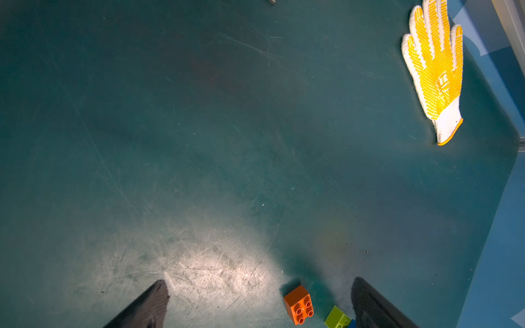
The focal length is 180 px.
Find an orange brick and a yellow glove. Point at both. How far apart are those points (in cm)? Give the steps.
Orange brick: pixel (298, 299), depth: about 24.2 cm
Yellow glove: pixel (432, 57), depth: about 28.6 cm
Gap in the image plane: about 39.3 cm
Depth gap = 28.6 - 24.2 = 4.4 cm
Distance = sqrt(gap in the image plane^2 + depth gap^2) = sqrt(39.3^2 + 4.4^2) = 39.5 cm
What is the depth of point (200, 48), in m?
0.17
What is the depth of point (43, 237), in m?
0.15
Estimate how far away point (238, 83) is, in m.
0.19
